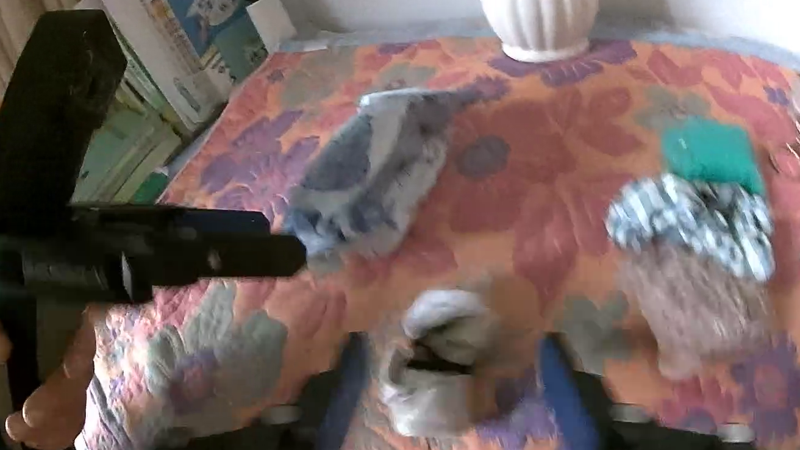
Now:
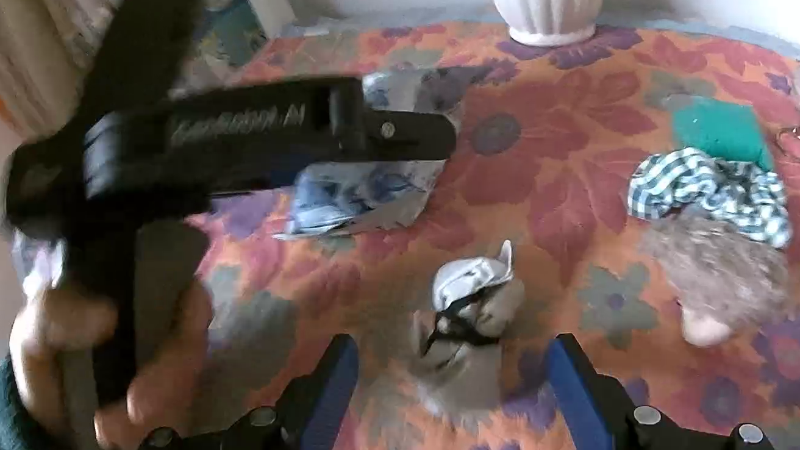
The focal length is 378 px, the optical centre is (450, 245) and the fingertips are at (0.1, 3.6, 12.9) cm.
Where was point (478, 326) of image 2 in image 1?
[454, 354]
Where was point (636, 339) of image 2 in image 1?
[610, 368]
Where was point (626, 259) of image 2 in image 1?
[605, 289]
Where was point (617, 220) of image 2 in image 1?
[600, 248]
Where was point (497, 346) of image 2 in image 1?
[471, 374]
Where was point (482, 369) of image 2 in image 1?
[457, 395]
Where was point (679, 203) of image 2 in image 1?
[659, 235]
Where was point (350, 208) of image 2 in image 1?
[330, 237]
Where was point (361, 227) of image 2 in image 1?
[348, 252]
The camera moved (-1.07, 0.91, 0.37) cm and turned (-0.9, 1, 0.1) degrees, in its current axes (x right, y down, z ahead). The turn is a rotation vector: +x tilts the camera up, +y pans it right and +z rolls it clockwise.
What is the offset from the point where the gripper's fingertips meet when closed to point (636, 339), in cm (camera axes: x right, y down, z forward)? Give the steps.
Match in image 1: (610, 368)
Lens distortion: too large to triangulate
Depth ≈ 12.1 cm
Right of the camera ≈ 6.7 cm
Down from the camera ≈ 3.4 cm
From the fingertips = (right, down, depth) - fingertips = (6.7, 3.4, 12.1) - (0.1, 3.6, 12.9) = (6.6, -0.2, -0.8) cm
Between the fingers? no
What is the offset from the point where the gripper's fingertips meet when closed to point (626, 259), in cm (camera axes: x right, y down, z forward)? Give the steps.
Match in image 1: (605, 289)
Lens distortion: too large to triangulate
Depth ≈ 14.0 cm
Right of the camera ≈ 7.1 cm
Down from the camera ≈ 0.6 cm
From the fingertips = (right, down, depth) - fingertips = (7.1, 0.6, 14.0) - (0.1, 3.6, 12.9) = (7.0, -3.0, 1.1) cm
Between the fingers? no
